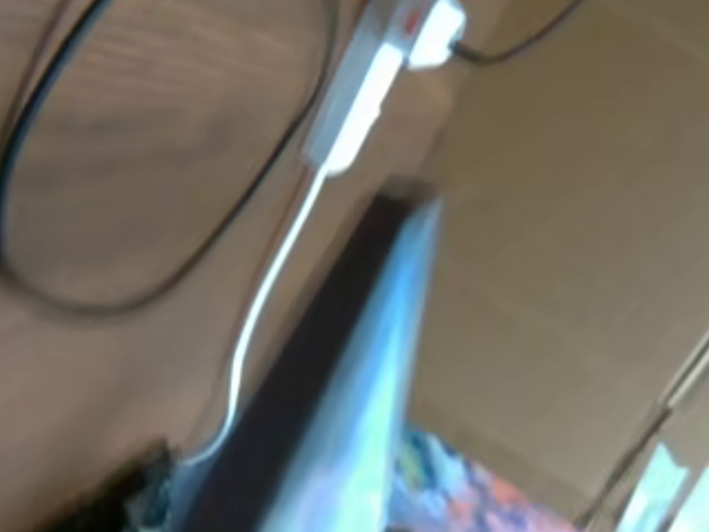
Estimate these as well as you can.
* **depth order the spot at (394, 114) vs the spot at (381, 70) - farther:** The spot at (394, 114)
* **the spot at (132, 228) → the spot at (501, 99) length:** 0.595 m
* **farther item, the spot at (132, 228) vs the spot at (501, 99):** The spot at (501, 99)
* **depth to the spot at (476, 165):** 0.916 m
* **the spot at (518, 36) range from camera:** 0.869 m
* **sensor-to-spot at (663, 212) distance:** 0.846 m
